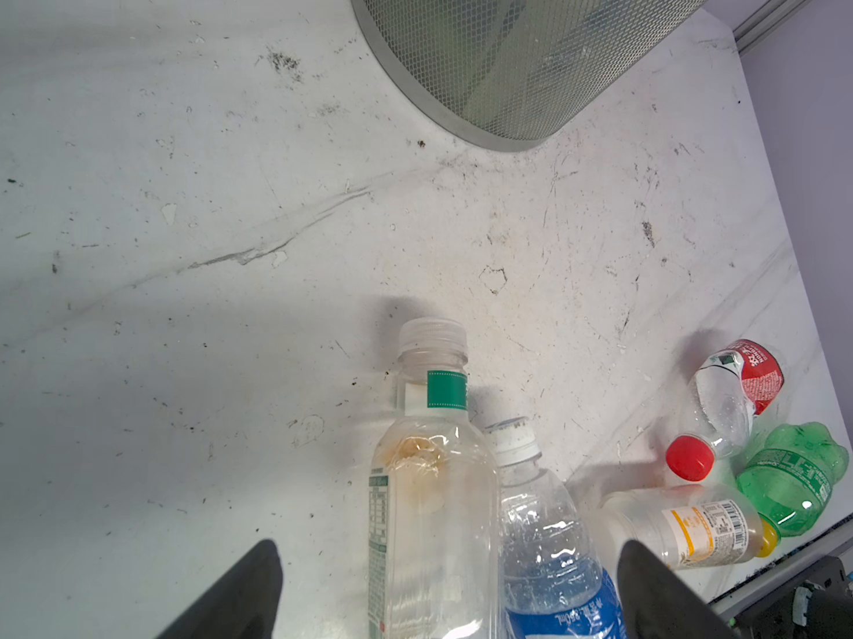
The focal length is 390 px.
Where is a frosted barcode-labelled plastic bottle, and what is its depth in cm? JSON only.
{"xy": [697, 524], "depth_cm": 26.0}
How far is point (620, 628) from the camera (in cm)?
20.7
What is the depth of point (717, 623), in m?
0.068
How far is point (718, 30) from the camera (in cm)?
61.9
